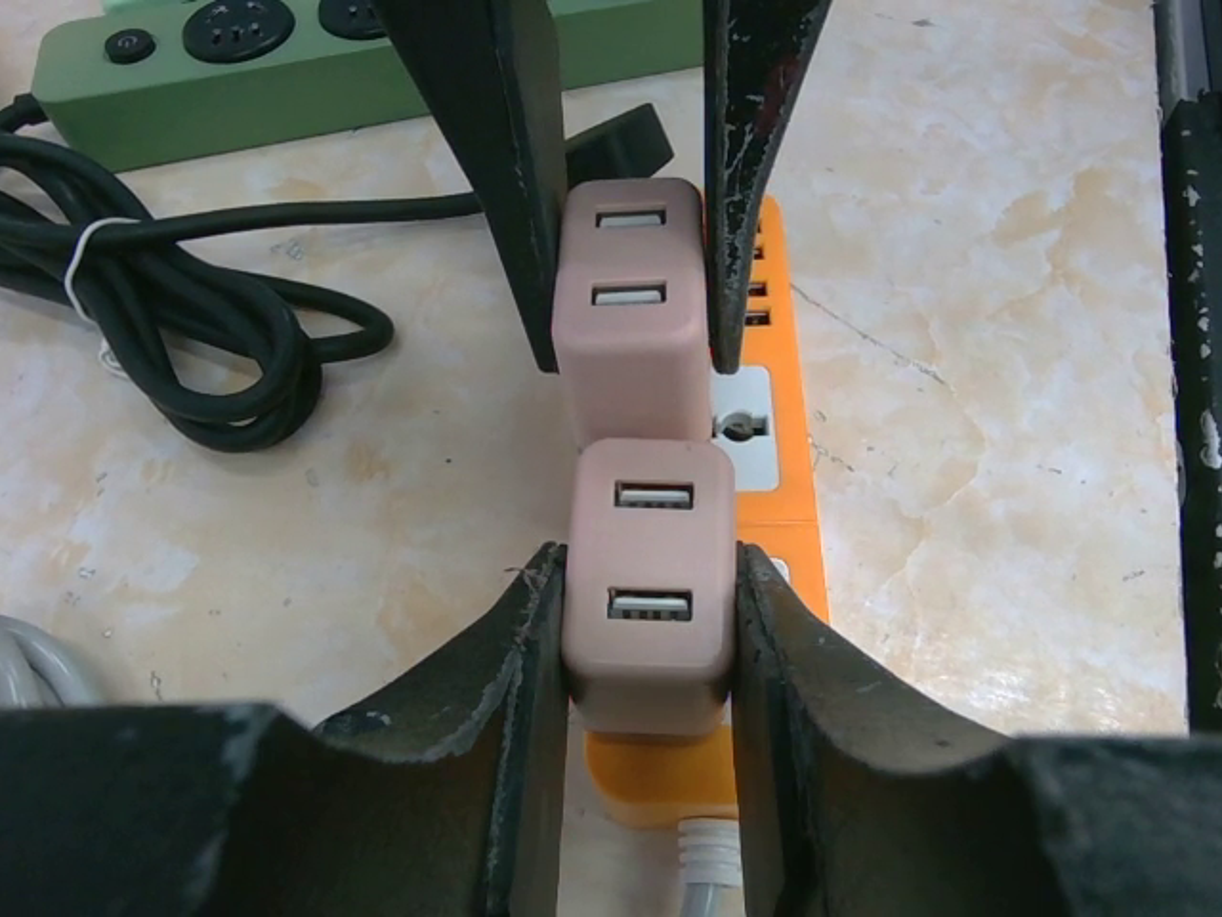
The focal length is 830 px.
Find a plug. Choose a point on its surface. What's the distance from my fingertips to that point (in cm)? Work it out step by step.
Where the fingertips would meet: pixel (651, 566), depth ≈ 14.9 cm
Plug: pixel (646, 639), depth ≈ 11.9 cm
Ahead = object depth - fingertip depth = 11.9 - 14.9 = -3.0 cm
Right of the fingertips ≈ -0.1 cm
Down from the fingertips ≈ 0.7 cm
Straight-line distance = √(ahead² + right² + down²) = √((-3.0)² + (-0.1)² + 0.7²) = 3.1 cm
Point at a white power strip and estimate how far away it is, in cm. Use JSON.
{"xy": [753, 400], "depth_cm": 19.1}
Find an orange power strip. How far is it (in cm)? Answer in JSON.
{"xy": [663, 782], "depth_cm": 14.8}
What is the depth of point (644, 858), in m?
0.171
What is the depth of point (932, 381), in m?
0.231
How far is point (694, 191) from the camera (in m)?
0.148
